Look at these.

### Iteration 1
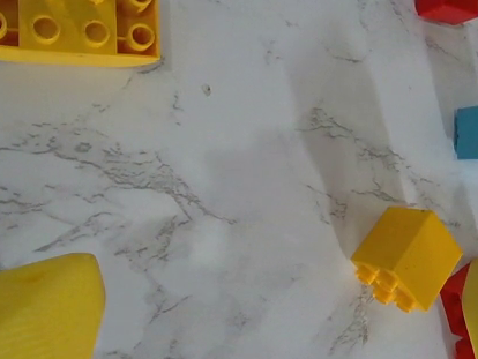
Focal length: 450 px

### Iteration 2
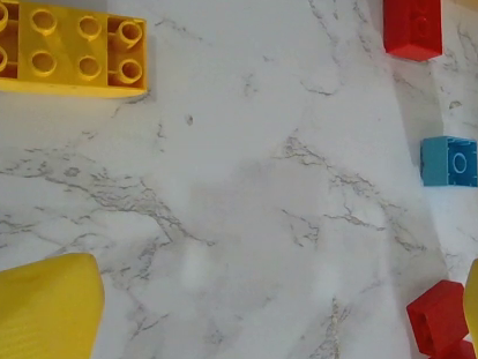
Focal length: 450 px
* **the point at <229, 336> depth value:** 225 millimetres
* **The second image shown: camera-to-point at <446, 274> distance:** 297 millimetres
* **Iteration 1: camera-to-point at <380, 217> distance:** 243 millimetres
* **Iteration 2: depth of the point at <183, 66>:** 218 millimetres
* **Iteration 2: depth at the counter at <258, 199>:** 235 millimetres
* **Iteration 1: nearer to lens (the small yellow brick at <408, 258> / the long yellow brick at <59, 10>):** the long yellow brick
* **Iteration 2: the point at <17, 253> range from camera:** 186 millimetres
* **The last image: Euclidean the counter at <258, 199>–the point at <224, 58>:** 74 millimetres
